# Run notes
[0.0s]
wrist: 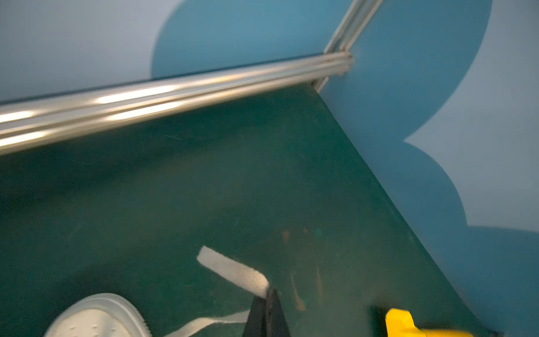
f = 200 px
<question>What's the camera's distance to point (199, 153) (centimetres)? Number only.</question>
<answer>35.0</answer>
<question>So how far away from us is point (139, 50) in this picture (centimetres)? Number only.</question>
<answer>25.6</answer>
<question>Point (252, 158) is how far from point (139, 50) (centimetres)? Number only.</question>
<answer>22.1</answer>
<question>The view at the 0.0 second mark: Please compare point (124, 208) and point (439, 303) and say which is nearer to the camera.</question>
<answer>point (124, 208)</answer>
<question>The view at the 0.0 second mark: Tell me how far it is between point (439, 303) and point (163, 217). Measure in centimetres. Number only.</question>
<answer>56.4</answer>
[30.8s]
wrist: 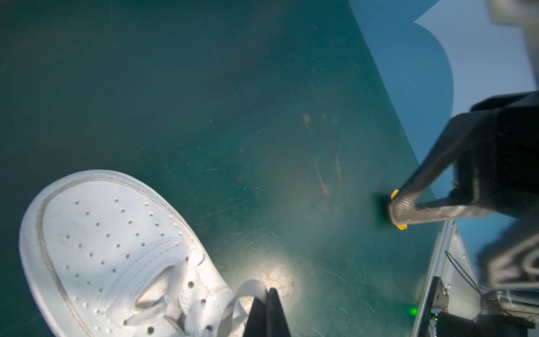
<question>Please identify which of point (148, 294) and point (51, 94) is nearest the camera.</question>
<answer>point (148, 294)</answer>
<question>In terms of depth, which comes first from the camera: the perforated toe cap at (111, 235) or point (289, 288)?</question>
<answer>perforated toe cap at (111, 235)</answer>
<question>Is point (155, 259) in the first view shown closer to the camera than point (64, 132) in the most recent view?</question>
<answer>No</answer>
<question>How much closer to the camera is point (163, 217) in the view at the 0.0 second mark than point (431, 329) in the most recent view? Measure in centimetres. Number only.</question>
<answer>9.1</answer>
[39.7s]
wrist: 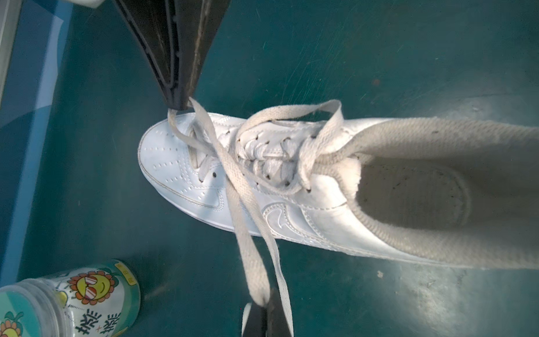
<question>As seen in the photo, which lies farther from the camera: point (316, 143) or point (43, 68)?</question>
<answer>point (43, 68)</answer>
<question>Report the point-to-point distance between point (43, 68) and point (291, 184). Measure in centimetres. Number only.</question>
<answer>40.3</answer>
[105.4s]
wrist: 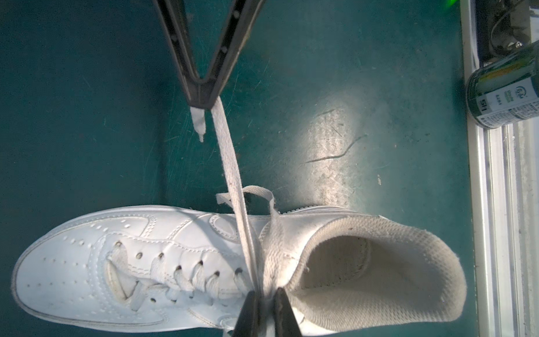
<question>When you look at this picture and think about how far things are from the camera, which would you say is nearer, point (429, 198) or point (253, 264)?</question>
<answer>point (253, 264)</answer>
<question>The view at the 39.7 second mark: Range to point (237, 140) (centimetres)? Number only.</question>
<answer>12.8</answer>
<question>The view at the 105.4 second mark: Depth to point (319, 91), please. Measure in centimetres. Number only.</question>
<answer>22.2</answer>
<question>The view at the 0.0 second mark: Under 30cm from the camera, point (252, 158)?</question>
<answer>No</answer>
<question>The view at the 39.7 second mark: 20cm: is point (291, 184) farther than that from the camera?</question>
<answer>No</answer>
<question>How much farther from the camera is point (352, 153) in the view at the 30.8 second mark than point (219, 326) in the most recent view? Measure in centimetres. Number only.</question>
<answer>22.4</answer>
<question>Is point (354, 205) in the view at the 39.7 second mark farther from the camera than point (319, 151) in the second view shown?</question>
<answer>No</answer>
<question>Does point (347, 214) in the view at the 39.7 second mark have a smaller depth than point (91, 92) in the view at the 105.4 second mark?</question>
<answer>Yes</answer>
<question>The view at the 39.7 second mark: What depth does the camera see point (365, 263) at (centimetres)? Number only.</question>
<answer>17.5</answer>
